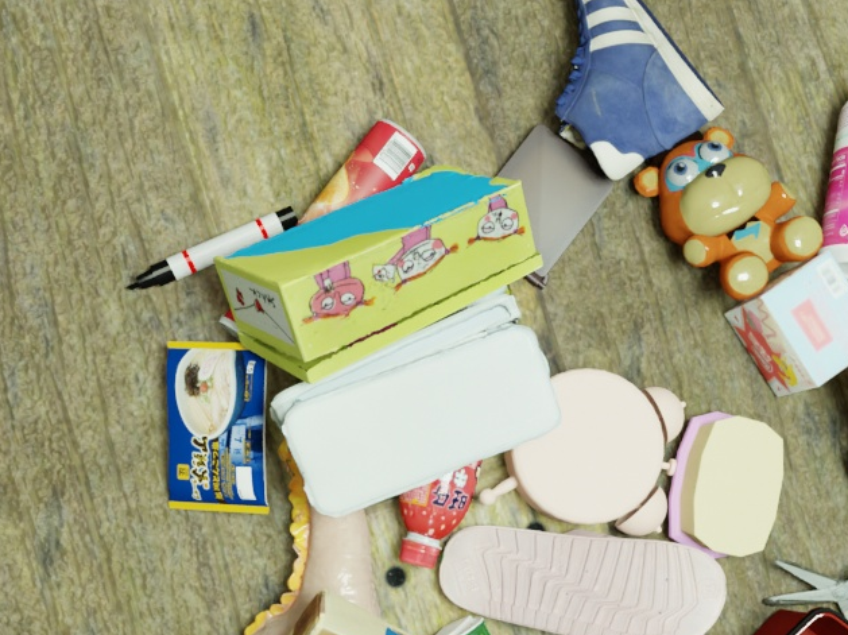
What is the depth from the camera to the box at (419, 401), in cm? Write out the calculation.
Opposite edges: (298, 471), (547, 361)
True size parallel to the image plane ≈ 21.3 cm
Apparent size = √((547 − 298)² + (471 − 361)²) = 272 px
Focal length ≈ 1240 px
Distance = focal length × true size / apparent size = 1240 × 21.3 / 272 = 97.1 cm
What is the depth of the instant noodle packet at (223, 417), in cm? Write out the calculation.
Opposite edges: (215, 342), (217, 511)
True size parallel to the image plane ≈ 13.4 cm
Apparent size = √((217 − 215)² + (511 − 342)²) = 169 px
Distance = focal length × true size / apparent size = 1240 × 13.4 / 169 = 98.3 cm
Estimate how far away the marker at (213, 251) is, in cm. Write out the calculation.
Opposite edges: (127, 288), (297, 215)
True size parallel to the image plane ≈ 15.1 cm
Apparent size = √((297 − 127)² + (288 − 215)²) = 185 px
Distance = focal length × true size / apparent size = 1240 × 15.1 / 185 = 101.2 cm
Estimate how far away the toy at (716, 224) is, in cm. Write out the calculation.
Opposite edges: (686, 139), (804, 261)
True size parallel to the image plane ≈ 14.7 cm
Apparent size = √((804 − 686)² + (261 − 139)²) = 170 px
Distance = focal length × true size / apparent size = 1240 × 14.7 / 170 = 107.2 cm
